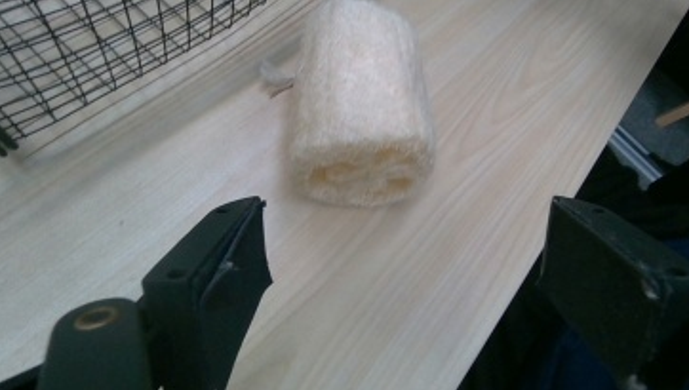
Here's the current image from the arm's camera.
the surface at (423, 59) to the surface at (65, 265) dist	21.5 cm
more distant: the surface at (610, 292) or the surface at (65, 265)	the surface at (65, 265)
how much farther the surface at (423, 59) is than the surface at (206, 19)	3.6 cm
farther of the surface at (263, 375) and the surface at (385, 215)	the surface at (385, 215)
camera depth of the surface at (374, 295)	19.5 cm
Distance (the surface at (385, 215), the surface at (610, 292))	14.0 cm
